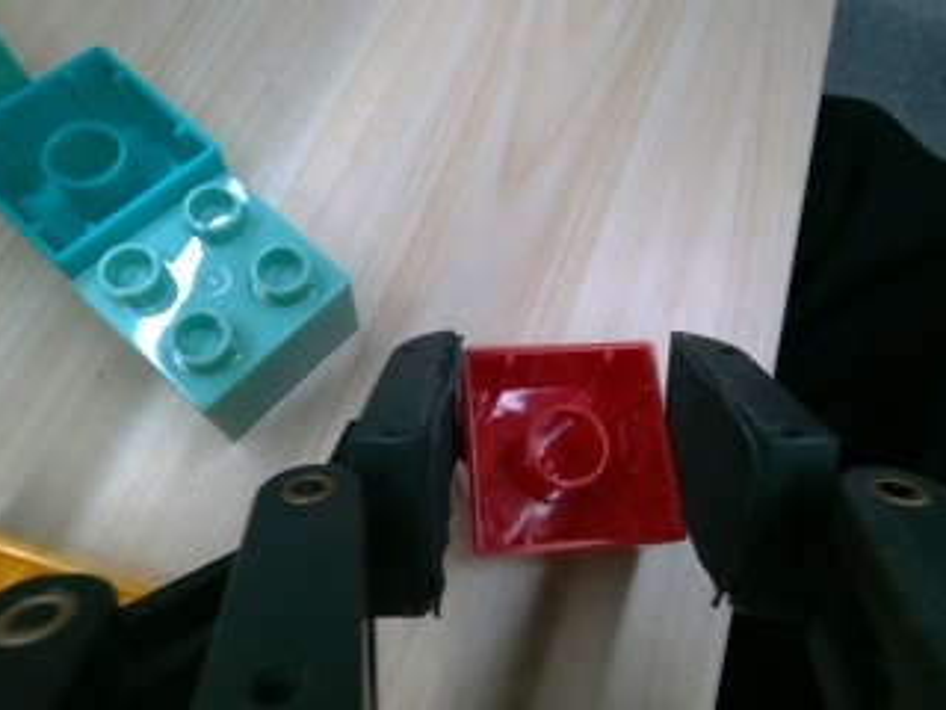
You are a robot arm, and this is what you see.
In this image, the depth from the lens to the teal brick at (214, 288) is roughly 10.4 cm.
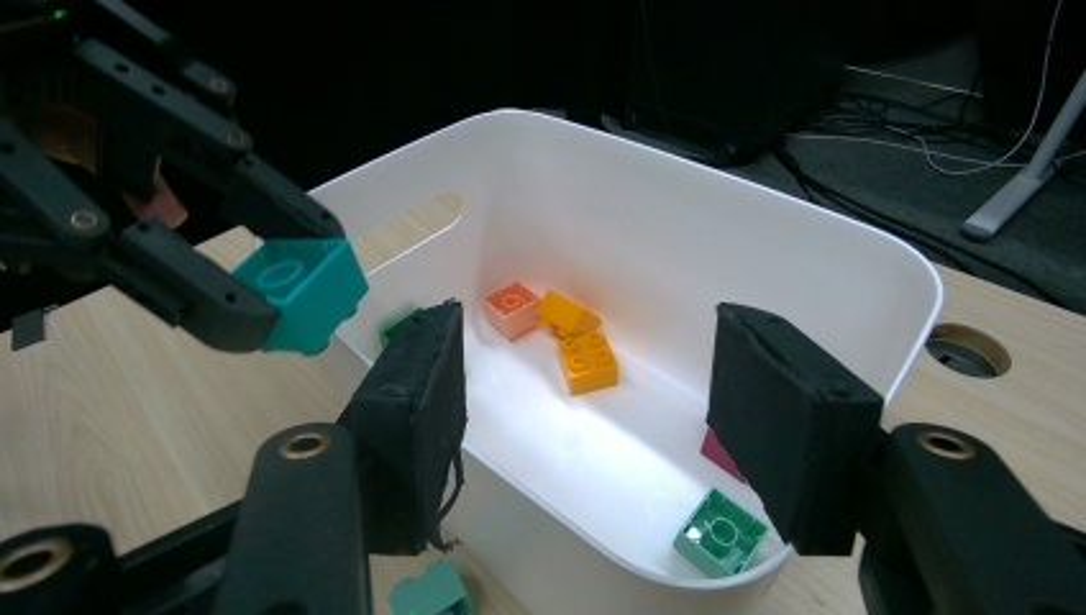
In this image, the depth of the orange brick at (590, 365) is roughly 34.9 cm.
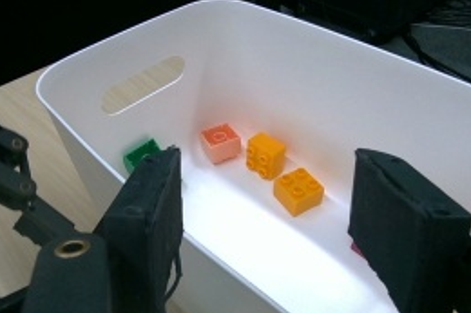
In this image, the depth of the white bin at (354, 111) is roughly 30.0 cm.
